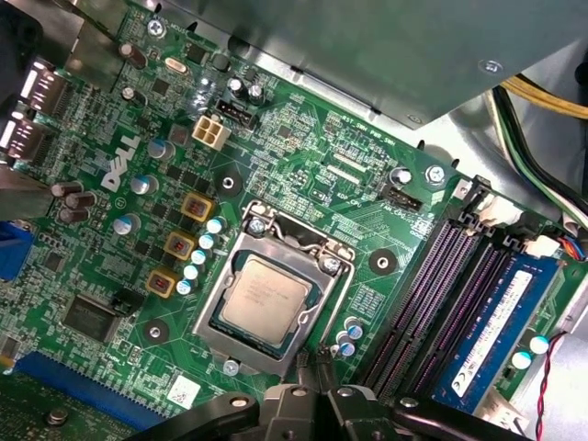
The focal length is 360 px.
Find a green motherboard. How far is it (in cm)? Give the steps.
Location: (307, 158)
Edge pixels: (127, 396), (287, 82)
Size in the image = √((287 - 127)² + (396 - 82)²) = 352 px
Actual size ≈ 15.8 cm
Depth = focal length · actual size / size in the image = 360 · 15.8 / 352 = 16.2 cm
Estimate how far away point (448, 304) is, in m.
0.155
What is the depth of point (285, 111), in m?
0.154
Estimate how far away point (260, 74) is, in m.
0.153
